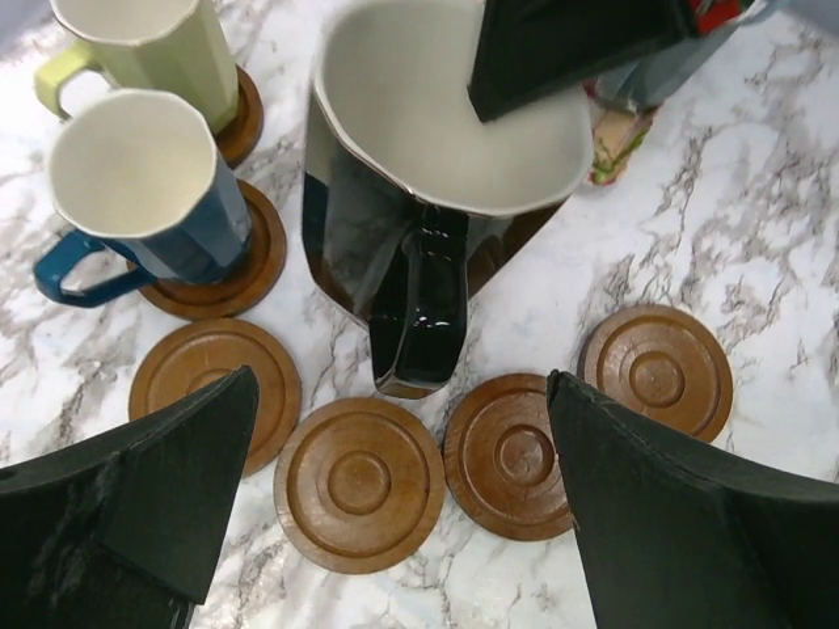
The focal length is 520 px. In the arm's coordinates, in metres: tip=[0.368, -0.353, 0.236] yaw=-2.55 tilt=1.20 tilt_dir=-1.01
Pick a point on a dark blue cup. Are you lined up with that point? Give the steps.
Dark blue cup: at (144, 184)
Spot straight below the gripper: (401, 385)
Offset right in the image ≈ -0.131 m
Offset up in the image ≈ 0.119 m
Image right, in the arm's axes = (cos(yaw), sin(yaw)) = (cos(-2.55), sin(-2.55)) = (-0.830, -0.558)
Image up, in the arm's axes = (-sin(yaw), cos(yaw)) = (0.558, -0.830)
Move = offset right * image right + offset up * image up = -0.131 * (-0.830, -0.558) + 0.119 * (0.558, -0.830) = (0.175, -0.026) m
Target = tip + move = (0.368, -0.353) + (0.175, -0.026) = (0.543, -0.379) m
Distance to move = sqrt(0.175^2 + (-0.026)^2) = 0.177 m
Lined up (within 0.02 m)? 0.177 >= 0.02, so no
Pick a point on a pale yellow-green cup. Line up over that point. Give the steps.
Pale yellow-green cup: at (138, 53)
Spot straight below the gripper: (401, 385)
Offset right in the image ≈ -0.145 m
Offset up in the image ≈ 0.197 m
Image right, in the arm's axes = (cos(yaw), sin(yaw)) = (cos(-2.55), sin(-2.55)) = (-0.830, -0.558)
Image up, in the arm's axes = (-sin(yaw), cos(yaw)) = (0.558, -0.830)
Move = offset right * image right + offset up * image up = -0.145 * (-0.830, -0.558) + 0.197 * (0.558, -0.830) = (0.230, -0.083) m
Target = tip + move = (0.368, -0.353) + (0.230, -0.083) = (0.598, -0.436) m
Distance to move = sqrt(0.230^2 + (-0.083)^2) = 0.245 m
Lined up before the move (within 0.02 m)? 0.245 >= 0.02, so no
